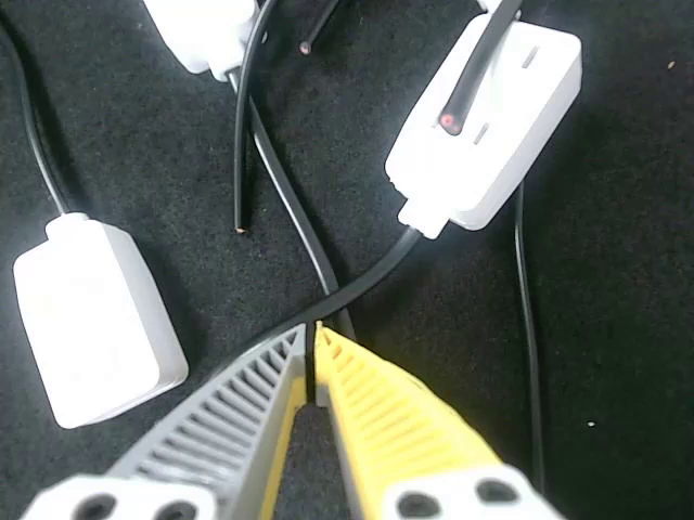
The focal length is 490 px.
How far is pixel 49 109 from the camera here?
6.01 inches

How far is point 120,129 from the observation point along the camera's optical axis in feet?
0.492

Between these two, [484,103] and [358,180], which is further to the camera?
[358,180]

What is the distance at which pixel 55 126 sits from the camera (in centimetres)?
15.2

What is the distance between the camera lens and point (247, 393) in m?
0.097

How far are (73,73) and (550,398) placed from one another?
16.9cm

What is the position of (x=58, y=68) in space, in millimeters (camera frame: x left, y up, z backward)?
(86, 58, -154)

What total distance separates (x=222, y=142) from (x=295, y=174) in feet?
0.079

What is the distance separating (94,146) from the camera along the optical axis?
0.492 ft

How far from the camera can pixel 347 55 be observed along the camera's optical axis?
0.147 meters

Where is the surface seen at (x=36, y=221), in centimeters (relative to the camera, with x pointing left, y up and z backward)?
(8.9, 1.0, -14.8)

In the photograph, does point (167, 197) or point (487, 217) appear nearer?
point (487, 217)

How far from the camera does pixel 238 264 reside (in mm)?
142

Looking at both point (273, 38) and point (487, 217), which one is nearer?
point (487, 217)

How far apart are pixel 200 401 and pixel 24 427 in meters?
0.081

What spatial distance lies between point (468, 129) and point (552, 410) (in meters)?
0.076

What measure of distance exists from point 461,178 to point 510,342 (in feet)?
0.158

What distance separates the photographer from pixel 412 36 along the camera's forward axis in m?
0.146

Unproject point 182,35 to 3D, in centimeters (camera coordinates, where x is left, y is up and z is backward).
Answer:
(4.2, 6.1, -13.8)

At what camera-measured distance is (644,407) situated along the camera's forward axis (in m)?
0.129

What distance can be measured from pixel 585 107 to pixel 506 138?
41 millimetres
